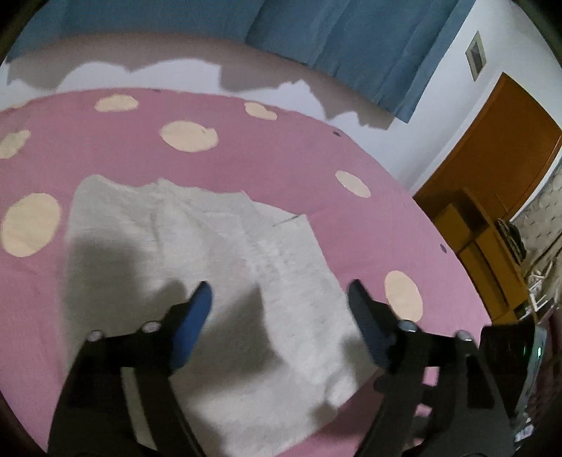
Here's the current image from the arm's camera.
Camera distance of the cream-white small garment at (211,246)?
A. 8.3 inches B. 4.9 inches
A
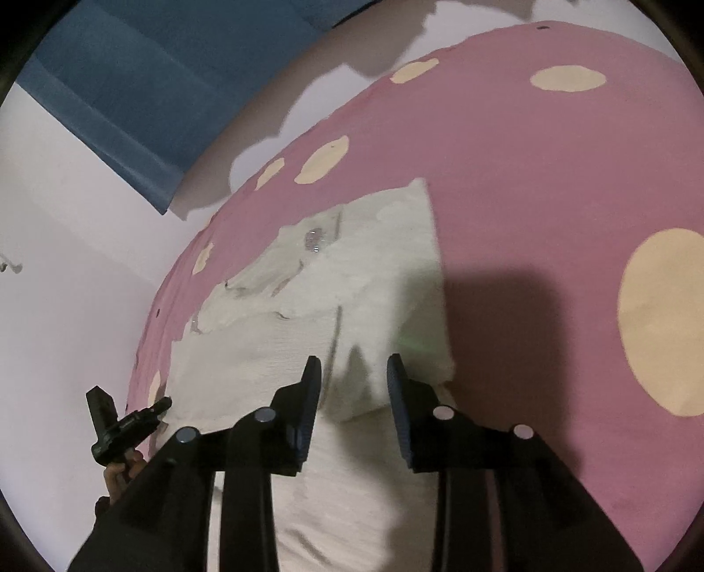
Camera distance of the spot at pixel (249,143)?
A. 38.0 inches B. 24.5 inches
B
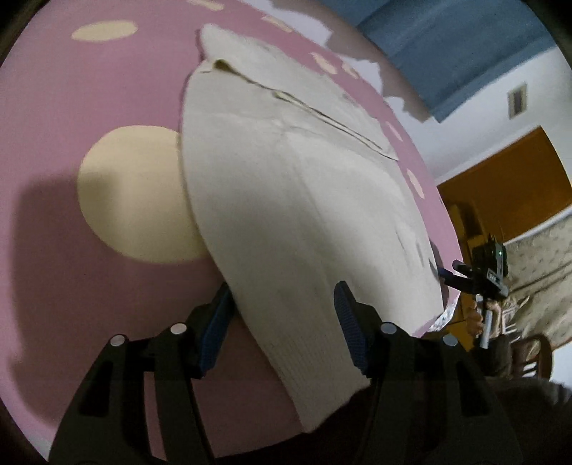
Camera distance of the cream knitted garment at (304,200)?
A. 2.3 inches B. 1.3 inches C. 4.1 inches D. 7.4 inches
D
